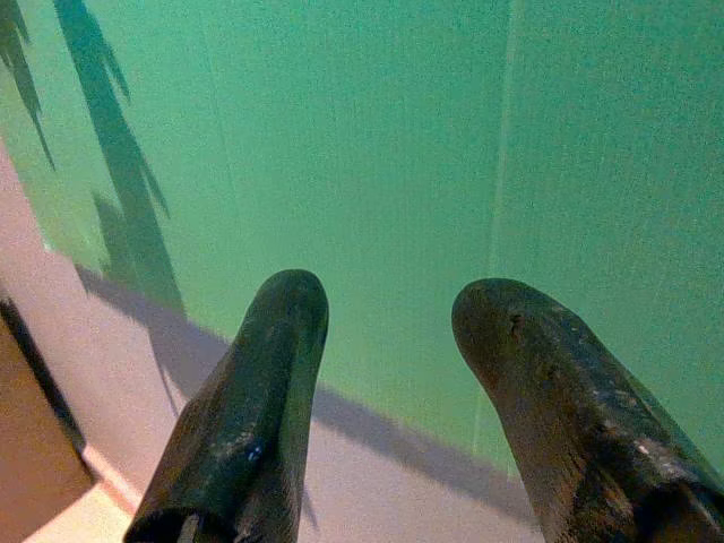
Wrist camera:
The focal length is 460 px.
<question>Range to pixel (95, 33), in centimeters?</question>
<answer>It's roughly 20.1 cm from the lens.</answer>
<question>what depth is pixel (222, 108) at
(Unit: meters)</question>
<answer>That's 0.167 m.</answer>
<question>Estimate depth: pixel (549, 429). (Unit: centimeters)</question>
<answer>6.7 cm, roughly.</answer>
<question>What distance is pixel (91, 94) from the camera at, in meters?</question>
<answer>0.227 m.</answer>
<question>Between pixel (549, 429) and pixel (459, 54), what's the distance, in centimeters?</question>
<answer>The distance is about 8.6 cm.</answer>
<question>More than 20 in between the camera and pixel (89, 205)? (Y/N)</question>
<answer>N</answer>
